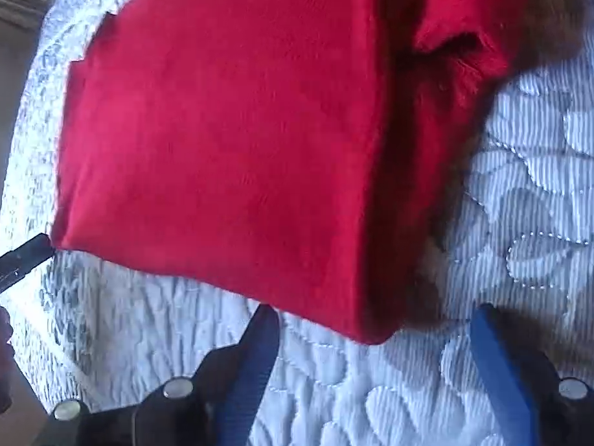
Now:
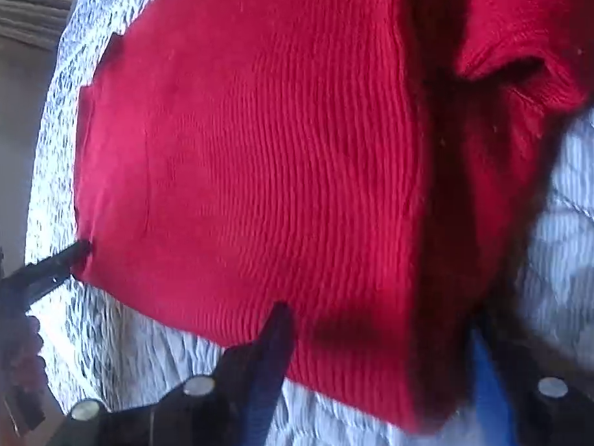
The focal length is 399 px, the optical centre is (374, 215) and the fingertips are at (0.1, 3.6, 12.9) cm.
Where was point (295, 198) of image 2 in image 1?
[276, 153]
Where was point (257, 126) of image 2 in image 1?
[246, 94]
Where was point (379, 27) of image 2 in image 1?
[357, 13]
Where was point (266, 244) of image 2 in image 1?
[248, 191]
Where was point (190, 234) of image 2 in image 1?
[181, 184]
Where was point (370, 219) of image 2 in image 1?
[341, 168]
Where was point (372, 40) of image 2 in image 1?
[351, 24]
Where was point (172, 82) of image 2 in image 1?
[166, 57]
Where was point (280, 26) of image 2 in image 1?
[275, 9]
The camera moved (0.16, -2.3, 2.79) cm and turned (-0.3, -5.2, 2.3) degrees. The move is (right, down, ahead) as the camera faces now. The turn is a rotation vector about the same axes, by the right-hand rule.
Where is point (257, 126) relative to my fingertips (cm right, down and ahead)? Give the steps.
Match in image 1: (246, 94)
Lens distortion: too large to triangulate
Depth ≈ 15.2 cm
Right of the camera ≈ -4.7 cm
Down from the camera ≈ -3.6 cm
Offset = (right, down, depth) - fingertips = (-4.7, -3.6, 15.2) - (0.1, 3.6, 12.9) = (-4.8, -7.2, 2.3) cm
Is that point where the fingertips would close? no
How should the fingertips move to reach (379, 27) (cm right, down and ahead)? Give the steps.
Match in image 1: (357, 13)
Lens distortion: too large to triangulate
Depth ≈ 11.6 cm
Right of the camera ≈ 0.2 cm
Down from the camera ≈ -5.9 cm
Offset = (right, down, depth) - fingertips = (0.2, -5.9, 11.6) - (0.1, 3.6, 12.9) = (0.1, -9.5, -1.3) cm
Is that point where the fingertips would close? no
